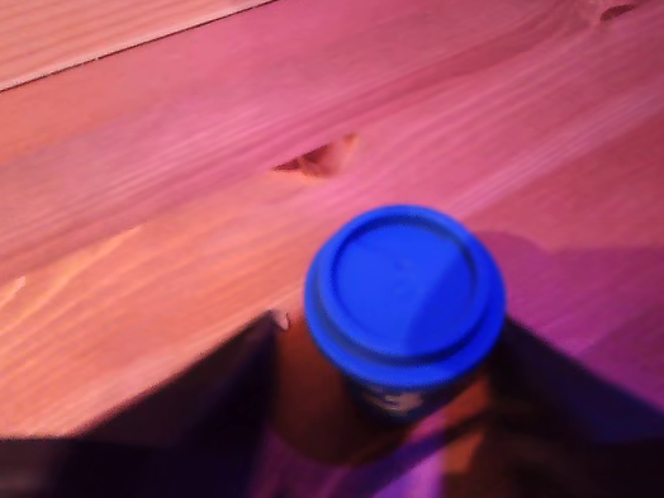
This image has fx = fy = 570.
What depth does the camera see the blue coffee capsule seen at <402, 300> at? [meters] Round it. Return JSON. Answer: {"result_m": 0.10}
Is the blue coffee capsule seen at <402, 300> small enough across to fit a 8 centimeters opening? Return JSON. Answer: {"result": true}
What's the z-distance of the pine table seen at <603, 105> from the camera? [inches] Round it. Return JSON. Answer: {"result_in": 7}
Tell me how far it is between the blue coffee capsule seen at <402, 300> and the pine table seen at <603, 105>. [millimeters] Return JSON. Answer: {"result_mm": 123}
